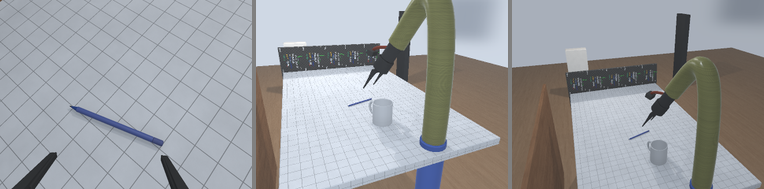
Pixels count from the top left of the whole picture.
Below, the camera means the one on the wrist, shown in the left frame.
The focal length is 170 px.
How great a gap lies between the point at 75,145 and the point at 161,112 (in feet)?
0.421

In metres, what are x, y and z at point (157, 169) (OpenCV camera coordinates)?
(0.039, 0.094, 0.210)

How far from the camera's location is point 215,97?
0.779 ft

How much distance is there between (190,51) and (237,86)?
0.280 ft

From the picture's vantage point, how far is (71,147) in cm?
22.7

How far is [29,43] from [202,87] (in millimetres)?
299

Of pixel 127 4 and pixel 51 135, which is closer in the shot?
pixel 51 135

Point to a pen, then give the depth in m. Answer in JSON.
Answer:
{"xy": [118, 126], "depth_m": 0.225}

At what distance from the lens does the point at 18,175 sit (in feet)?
0.718

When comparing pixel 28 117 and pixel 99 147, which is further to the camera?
pixel 28 117

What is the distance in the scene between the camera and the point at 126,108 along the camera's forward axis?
241mm

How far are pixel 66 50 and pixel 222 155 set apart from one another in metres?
0.282

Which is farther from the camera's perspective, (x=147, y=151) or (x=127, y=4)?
(x=127, y=4)

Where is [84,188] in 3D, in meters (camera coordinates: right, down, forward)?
(-0.051, 0.117, 0.208)

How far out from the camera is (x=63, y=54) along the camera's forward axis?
0.282 metres

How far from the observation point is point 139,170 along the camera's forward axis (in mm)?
211

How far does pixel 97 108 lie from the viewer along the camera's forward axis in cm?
24.4

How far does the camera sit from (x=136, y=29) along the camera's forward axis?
0.950ft
